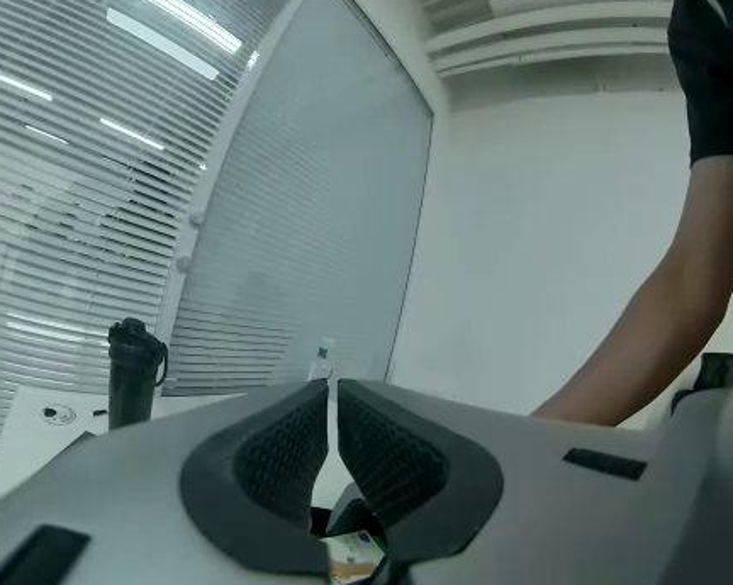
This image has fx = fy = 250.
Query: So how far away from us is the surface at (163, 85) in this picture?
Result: 13.3 inches
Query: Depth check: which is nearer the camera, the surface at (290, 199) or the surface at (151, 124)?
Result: The surface at (151, 124)
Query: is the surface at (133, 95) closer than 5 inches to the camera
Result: No
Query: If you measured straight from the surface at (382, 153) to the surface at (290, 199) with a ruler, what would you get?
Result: 20.8 inches
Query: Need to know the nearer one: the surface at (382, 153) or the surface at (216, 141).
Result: The surface at (216, 141)
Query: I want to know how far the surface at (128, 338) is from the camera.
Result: 11.7 inches
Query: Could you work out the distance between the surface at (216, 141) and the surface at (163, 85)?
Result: 7.1 inches
